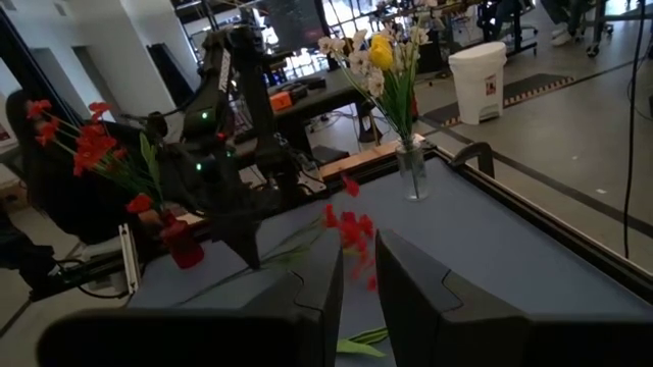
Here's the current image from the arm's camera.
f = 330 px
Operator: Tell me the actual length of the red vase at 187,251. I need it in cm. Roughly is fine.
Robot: 11 cm.
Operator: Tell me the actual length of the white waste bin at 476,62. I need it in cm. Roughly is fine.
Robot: 63 cm.
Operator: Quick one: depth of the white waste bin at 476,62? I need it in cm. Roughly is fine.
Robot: 273 cm.
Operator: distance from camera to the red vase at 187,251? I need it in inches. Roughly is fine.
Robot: 27 in.
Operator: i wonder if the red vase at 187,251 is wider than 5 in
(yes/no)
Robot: No.
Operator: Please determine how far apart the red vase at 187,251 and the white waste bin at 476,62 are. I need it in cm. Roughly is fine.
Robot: 280 cm.
